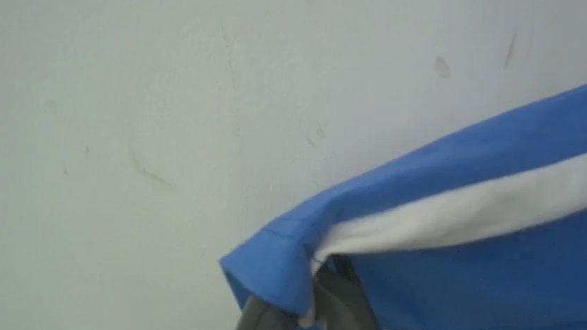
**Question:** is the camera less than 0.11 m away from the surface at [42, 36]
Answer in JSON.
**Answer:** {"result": false}

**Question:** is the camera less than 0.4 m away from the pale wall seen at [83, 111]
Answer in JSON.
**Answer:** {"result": true}

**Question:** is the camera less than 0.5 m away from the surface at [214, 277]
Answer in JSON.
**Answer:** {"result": true}

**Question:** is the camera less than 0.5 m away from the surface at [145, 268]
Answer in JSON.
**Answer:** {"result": true}

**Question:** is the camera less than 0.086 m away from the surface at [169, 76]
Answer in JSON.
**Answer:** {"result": false}

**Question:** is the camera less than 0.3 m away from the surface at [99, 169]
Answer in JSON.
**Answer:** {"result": true}

